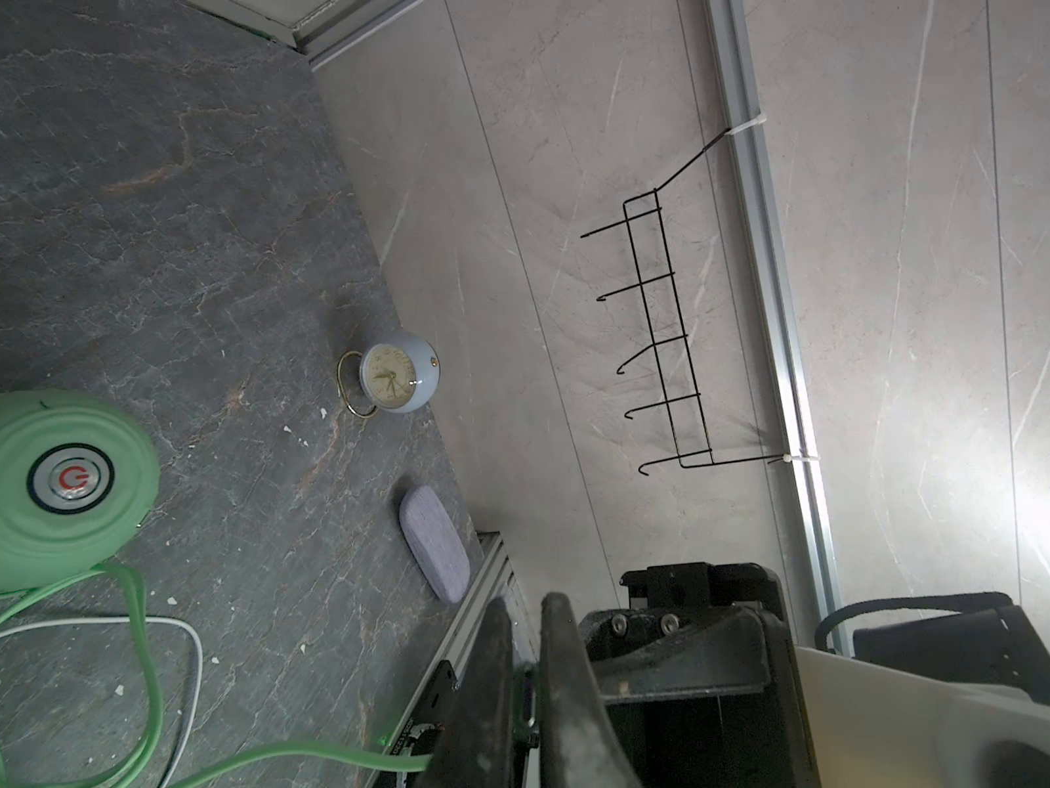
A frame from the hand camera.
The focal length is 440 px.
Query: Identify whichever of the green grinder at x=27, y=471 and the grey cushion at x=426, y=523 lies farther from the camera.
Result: It's the grey cushion.
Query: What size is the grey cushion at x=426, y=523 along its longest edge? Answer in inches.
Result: 6.2 inches end to end.
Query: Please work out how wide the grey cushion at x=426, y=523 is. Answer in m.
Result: About 0.059 metres across.
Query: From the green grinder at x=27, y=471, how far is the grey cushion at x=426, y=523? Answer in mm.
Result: ~388 millimetres
